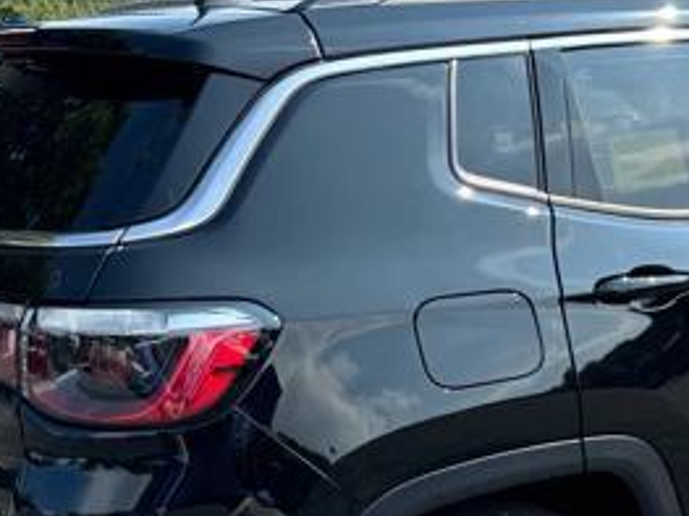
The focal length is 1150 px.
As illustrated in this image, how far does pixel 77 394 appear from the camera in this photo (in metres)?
2.03

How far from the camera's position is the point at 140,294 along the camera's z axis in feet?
6.60

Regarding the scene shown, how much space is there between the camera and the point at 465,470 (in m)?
2.16

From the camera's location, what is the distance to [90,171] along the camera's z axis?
2.25 m

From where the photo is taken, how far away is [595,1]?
263cm

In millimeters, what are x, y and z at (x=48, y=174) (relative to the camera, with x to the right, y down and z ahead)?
(-555, -153, 2341)

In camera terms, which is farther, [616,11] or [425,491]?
[616,11]

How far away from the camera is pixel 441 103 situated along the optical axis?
233cm

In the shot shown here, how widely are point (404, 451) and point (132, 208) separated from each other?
65 cm

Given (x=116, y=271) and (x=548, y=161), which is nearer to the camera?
(x=116, y=271)

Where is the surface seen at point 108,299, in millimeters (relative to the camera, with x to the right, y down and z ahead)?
(-389, 75, 2020)

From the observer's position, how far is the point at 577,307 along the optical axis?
2.29 m

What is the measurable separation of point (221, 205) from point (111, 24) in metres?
0.63

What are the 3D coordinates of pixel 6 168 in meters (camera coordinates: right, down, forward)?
(-0.66, -0.17, 2.47)

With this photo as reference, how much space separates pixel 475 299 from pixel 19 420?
0.84 meters

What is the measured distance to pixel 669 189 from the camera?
8.33ft

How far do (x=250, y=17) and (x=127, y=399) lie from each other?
32.1 inches

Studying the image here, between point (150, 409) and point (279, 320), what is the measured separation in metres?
0.26

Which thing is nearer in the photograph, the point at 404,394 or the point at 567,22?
the point at 404,394

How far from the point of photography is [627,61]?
8.53 feet

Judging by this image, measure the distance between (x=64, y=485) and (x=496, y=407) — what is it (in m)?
0.78
